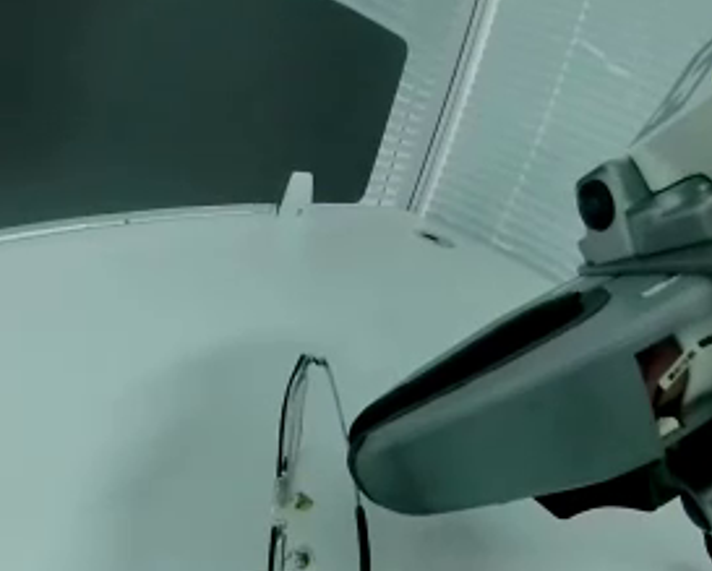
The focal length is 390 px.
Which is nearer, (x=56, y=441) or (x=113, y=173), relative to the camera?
(x=56, y=441)

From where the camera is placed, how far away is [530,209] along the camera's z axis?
710 mm

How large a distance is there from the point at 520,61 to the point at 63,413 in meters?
0.83

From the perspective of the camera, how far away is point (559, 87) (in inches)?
25.93

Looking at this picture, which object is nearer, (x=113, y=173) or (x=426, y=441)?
(x=426, y=441)

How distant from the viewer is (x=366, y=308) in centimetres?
32.6

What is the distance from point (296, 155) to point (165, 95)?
180 millimetres

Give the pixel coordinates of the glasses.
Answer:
(288,486)

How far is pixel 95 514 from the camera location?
10.2cm

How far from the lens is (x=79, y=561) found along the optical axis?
0.09 metres

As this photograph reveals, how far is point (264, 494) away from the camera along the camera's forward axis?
0.452 feet

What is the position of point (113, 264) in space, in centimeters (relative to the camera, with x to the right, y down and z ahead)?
(-17.8, -2.3, 26.3)

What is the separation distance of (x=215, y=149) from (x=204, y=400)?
11.43 inches

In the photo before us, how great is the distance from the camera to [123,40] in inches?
10.51

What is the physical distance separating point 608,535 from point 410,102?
2.144 feet

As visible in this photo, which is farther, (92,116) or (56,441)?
(92,116)

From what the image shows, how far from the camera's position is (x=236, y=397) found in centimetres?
18.4

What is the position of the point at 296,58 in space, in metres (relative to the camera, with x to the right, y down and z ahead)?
(-0.055, -0.243, 0.409)
